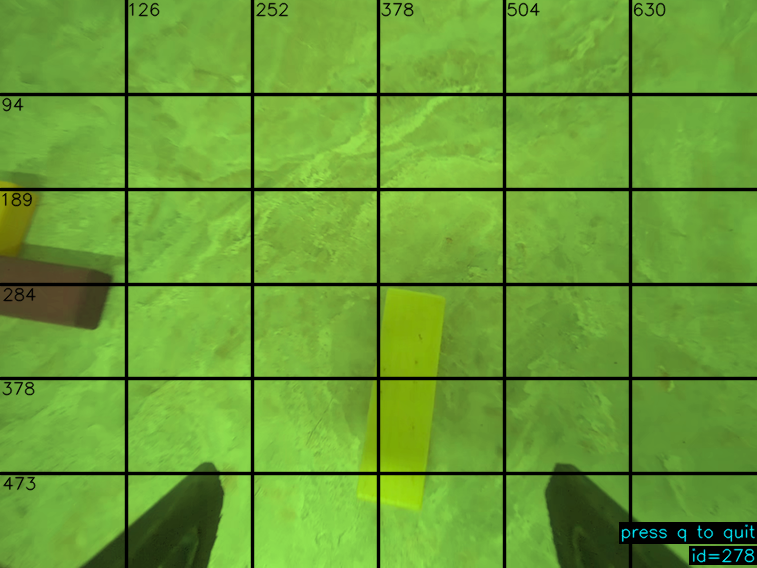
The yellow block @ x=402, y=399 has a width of 29 millimetres.
